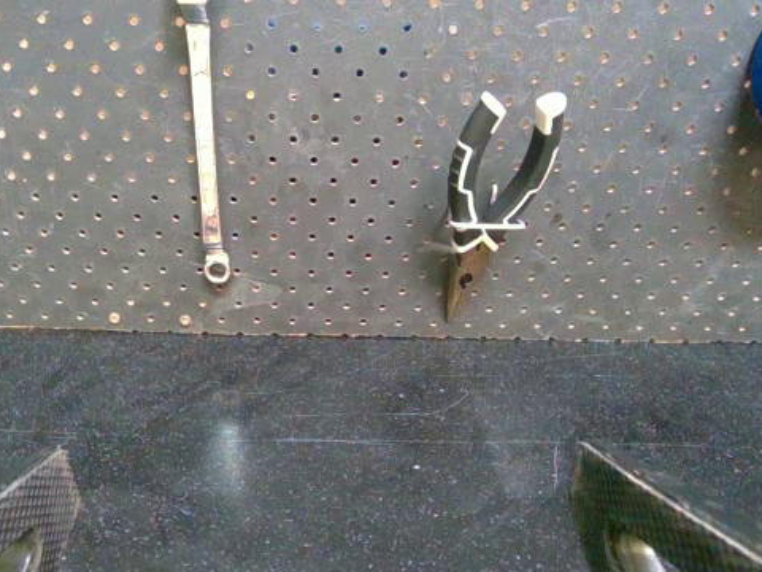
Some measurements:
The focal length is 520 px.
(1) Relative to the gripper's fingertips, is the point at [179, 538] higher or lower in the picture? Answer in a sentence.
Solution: In the picture, the point at [179, 538] appears lower than the gripper's fingertips.
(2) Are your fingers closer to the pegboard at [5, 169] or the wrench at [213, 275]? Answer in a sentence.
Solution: Of the pegboard and the wrench at [213, 275], the fingers are closer to the wrench.
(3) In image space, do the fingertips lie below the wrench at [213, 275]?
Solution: Yes.
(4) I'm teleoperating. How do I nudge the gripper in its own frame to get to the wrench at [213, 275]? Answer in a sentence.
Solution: The hand-frame displacement from the fingertips to the wrench at [213, 275] is 0.084 m to the left, 0.080 m down and 0.251 m forward.
